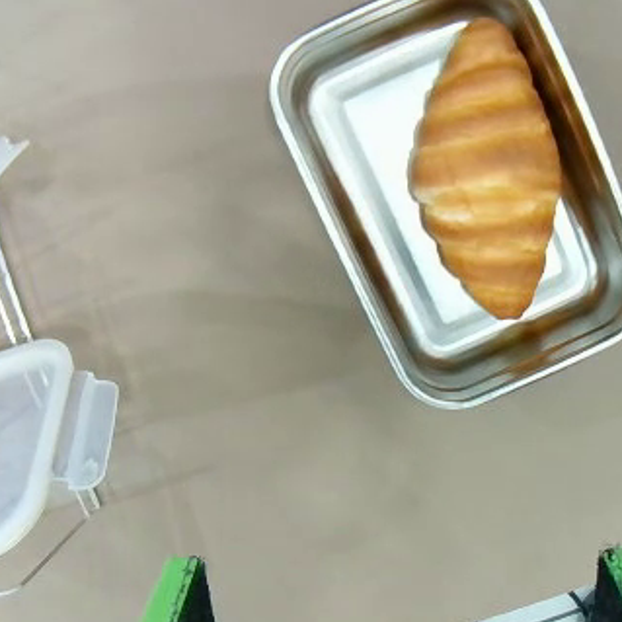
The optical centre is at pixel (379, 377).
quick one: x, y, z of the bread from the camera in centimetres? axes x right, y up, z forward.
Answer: 4.9, 9.0, 31.1
